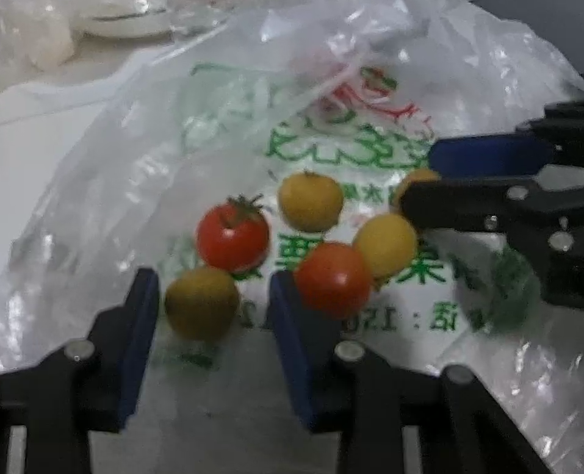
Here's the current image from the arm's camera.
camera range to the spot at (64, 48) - 24 cm
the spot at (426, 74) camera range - 18 cm
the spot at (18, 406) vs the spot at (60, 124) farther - The spot at (60, 124)
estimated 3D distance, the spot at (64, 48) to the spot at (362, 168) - 26 cm
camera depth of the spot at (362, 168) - 18 cm
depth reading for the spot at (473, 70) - 19 cm
